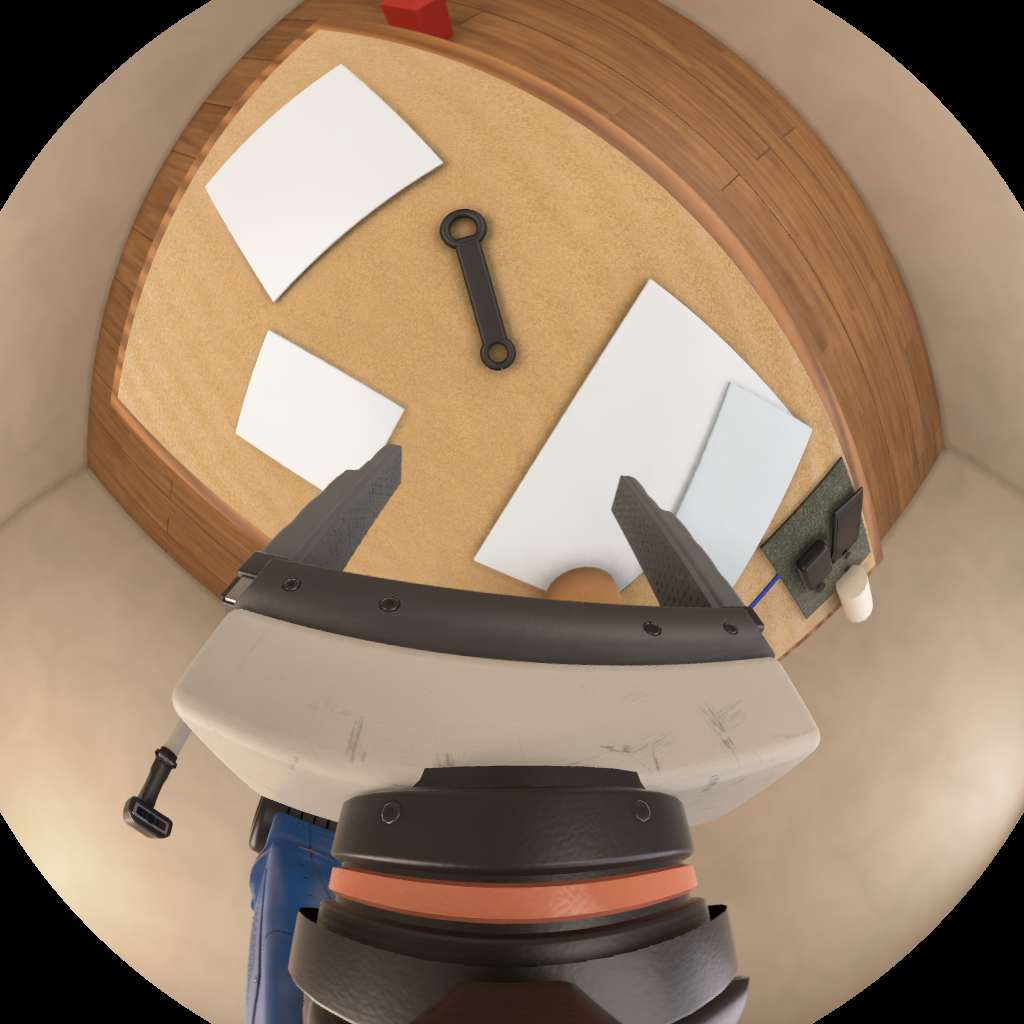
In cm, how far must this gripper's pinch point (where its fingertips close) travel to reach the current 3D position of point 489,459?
22.5

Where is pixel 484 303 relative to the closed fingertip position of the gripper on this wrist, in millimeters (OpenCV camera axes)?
(-28, -200, 126)

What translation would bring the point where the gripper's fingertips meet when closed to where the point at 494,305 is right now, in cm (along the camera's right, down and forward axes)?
(-1.7, -19.8, 12.7)

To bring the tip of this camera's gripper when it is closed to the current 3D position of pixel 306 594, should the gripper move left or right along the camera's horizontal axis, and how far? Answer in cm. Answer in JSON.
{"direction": "left", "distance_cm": 4.4}

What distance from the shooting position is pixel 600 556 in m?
0.487

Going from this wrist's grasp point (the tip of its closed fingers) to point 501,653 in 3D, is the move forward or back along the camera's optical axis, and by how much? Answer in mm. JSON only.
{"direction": "back", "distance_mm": 143}

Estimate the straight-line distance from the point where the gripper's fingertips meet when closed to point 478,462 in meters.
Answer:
0.228

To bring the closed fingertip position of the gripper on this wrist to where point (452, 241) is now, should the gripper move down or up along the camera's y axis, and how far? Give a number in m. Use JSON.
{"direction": "up", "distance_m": 0.265}

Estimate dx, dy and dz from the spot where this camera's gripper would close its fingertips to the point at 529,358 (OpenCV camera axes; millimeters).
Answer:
(20, -150, 164)

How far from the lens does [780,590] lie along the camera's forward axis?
54.0cm

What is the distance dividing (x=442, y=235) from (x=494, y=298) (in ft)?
0.309

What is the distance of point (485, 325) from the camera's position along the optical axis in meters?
0.344

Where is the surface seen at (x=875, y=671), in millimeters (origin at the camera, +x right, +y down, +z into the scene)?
(1992, 874, 1082)

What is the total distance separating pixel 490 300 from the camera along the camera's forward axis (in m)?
0.331

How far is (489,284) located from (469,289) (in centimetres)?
2.2

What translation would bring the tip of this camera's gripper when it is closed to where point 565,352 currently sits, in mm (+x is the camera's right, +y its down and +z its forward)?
(60, -157, 160)

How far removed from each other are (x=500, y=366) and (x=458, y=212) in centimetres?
18.4

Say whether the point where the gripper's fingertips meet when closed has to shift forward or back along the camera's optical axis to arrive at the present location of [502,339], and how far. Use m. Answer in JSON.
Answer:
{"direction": "forward", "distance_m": 0.145}

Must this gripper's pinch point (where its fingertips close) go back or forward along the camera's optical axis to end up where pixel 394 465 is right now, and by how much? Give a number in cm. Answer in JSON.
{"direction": "back", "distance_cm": 2.2}

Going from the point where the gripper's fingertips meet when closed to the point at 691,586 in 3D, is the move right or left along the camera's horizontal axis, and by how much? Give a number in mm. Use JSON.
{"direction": "right", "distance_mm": 65}
